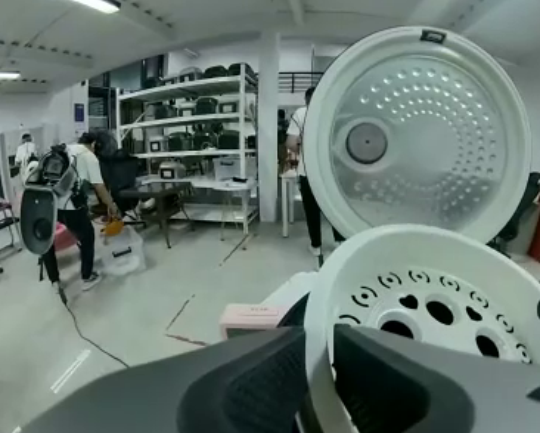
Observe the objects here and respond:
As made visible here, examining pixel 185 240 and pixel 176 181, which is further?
pixel 176 181

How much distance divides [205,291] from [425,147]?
5.930 ft

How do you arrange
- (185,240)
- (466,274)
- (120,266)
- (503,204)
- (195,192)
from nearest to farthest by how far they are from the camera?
(466,274), (503,204), (120,266), (185,240), (195,192)

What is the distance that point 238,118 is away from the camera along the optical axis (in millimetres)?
2595

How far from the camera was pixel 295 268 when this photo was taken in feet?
6.603

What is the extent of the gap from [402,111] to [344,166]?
0.087 meters

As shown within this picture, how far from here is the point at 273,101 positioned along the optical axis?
275.2 cm

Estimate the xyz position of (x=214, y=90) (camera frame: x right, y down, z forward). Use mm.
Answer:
(-773, -1633, 2759)

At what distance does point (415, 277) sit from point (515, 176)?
194 mm

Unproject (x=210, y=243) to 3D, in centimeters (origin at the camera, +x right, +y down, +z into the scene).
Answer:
(-68.0, 29.7, 254.6)

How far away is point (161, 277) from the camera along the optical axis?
1.918 metres

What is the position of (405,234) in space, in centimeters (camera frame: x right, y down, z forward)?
(9.3, 1.2, 13.6)

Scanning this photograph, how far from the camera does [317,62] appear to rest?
6577mm

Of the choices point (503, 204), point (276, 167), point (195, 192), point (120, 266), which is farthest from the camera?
point (195, 192)

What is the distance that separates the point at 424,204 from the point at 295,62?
333.88 inches

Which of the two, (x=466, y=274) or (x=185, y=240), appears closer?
(x=466, y=274)

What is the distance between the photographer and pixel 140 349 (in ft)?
3.880

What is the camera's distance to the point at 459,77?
0.537 ft

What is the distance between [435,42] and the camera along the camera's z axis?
0.159 metres

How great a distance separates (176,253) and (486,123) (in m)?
2.524

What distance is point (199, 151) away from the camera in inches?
105.59

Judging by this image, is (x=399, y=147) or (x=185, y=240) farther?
(x=185, y=240)

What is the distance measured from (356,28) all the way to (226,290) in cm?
332.0
